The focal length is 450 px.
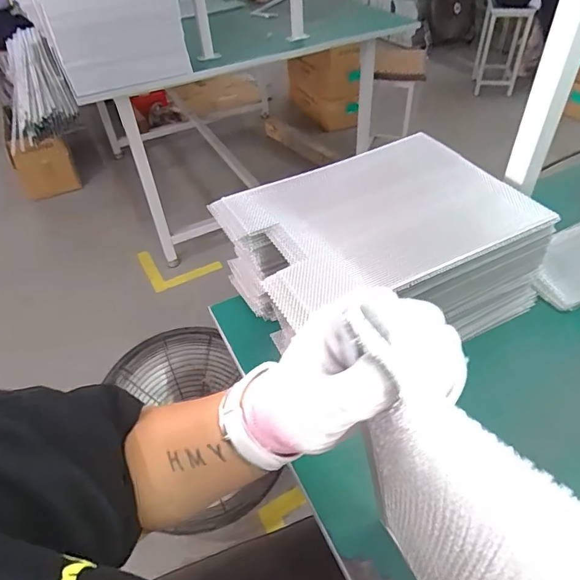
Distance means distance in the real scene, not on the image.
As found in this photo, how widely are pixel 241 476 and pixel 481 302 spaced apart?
386 millimetres

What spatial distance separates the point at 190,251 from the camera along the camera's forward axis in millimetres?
1798

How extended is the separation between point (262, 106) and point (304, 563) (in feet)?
8.066

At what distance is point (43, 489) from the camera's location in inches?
10.39

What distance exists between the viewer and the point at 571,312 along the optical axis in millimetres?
607

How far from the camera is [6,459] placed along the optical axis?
0.832ft

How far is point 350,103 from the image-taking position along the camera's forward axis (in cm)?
238.9

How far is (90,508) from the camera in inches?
11.30

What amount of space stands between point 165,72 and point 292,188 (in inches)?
33.36

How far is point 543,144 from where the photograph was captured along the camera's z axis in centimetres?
57.2

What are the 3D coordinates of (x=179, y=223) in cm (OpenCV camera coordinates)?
(-42.9, -25.9, 177.0)

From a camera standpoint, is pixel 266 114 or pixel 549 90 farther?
pixel 266 114

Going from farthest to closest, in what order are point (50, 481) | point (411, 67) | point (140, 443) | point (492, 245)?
point (411, 67) → point (492, 245) → point (140, 443) → point (50, 481)

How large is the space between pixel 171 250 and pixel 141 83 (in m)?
0.731

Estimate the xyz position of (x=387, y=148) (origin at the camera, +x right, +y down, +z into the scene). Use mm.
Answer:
(141, -204, 652)

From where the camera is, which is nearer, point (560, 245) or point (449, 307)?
point (449, 307)

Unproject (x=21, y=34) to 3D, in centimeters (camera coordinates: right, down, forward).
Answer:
(-116.7, -111.1, 197.0)

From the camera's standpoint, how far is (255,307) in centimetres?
62.4

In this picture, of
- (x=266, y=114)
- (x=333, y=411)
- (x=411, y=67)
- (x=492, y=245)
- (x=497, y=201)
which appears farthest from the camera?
(x=266, y=114)

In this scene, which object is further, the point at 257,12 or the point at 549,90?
the point at 257,12

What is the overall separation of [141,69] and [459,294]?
1.056m

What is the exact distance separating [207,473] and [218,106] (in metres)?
2.644

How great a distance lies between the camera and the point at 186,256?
181.1 cm
